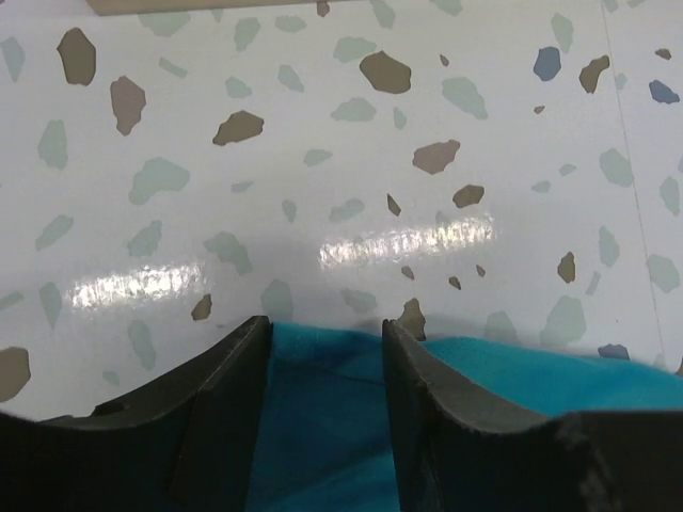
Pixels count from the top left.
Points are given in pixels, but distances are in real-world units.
- direct distance the spot at pixel (161, 418)–the spot at pixel (575, 94): 19.3 centimetres.
- distance from the spot at pixel (434, 90) to the spot at pixel (76, 346): 16.3 centimetres.
- camera depth of the spot at pixel (391, 150): 16.2 centimetres.
- the spot at pixel (439, 403)–the spot at pixel (391, 150) distance: 11.0 centimetres.
- camera depth of the spot at pixel (575, 94): 17.6 centimetres.
- the spot at pixel (76, 346) distance from lens: 14.2 centimetres.
- the spot at pixel (161, 418) depth: 6.4 centimetres.
- the spot at pixel (434, 90) minus the spot at pixel (439, 403) depth: 9.0 centimetres.
